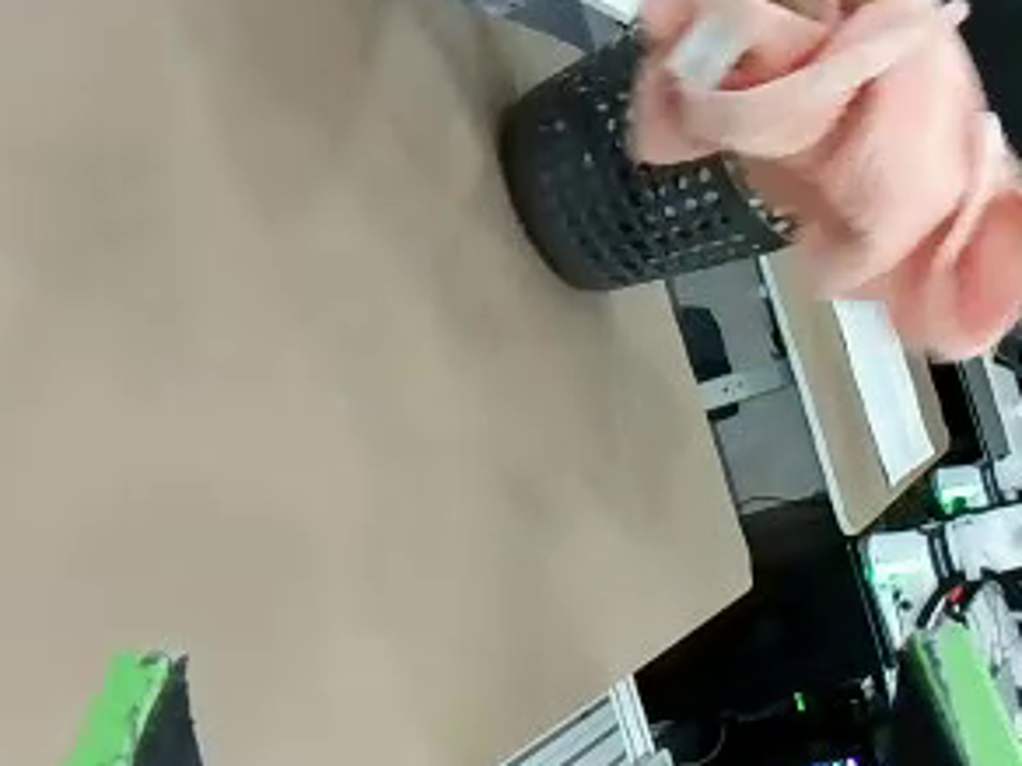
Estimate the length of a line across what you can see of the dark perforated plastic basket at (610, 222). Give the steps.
Real size ≈ 19.7 cm
Opposite edges: (541, 85), (684, 271)
Apparent size = √((684 − 541)² + (271 − 85)²) = 235 px
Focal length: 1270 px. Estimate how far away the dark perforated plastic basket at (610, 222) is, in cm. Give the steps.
Distance = focal length × real size ÷ apparent size = 1270 × 19.7 ÷ 235 = 106.5 cm
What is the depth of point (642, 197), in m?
1.014
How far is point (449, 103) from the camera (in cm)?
101.2
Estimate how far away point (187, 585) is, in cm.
59.9
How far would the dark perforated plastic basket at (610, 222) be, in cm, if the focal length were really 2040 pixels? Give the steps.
Distance = focal length × real size ÷ apparent size = 2040 × 19.7 ÷ 235 = 171.0 cm
